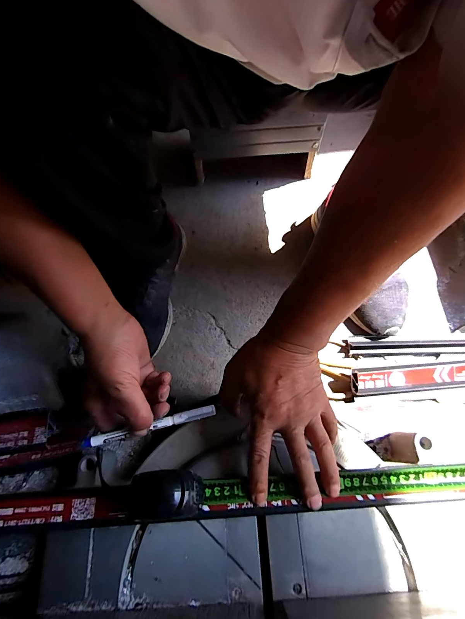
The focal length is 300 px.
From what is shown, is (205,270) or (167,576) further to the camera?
(205,270)

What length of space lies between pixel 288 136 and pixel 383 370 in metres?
0.463

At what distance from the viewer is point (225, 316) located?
547 millimetres

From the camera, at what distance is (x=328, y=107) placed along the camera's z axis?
39.9cm

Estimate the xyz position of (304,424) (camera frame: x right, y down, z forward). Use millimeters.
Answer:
(75, 121, 313)

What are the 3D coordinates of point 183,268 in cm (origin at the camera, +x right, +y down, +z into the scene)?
(-9.5, -8.0, 58.5)

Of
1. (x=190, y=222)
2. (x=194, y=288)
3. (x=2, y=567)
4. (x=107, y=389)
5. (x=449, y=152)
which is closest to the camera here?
(x=449, y=152)

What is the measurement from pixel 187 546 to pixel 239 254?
46.3 cm

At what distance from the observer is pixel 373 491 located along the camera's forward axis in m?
0.317

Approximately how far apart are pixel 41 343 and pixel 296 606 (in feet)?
1.444

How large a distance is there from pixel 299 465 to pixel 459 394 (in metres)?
0.317

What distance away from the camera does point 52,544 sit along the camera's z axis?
324 mm

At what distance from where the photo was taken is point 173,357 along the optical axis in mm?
521

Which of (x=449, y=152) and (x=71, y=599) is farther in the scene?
(x=71, y=599)

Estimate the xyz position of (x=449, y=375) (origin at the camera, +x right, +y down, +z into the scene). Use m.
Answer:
(0.324, 0.099, 0.449)

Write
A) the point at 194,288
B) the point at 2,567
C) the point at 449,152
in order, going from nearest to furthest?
the point at 449,152 < the point at 2,567 < the point at 194,288

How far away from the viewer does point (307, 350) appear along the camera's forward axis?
0.311 meters

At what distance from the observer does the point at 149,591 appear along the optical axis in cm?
30.7

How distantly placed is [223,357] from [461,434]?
1.198 ft

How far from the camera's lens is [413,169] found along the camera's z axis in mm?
218

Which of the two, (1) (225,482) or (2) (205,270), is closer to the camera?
(1) (225,482)

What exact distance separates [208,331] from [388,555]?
0.375m

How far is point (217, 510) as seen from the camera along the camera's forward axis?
12.44 inches
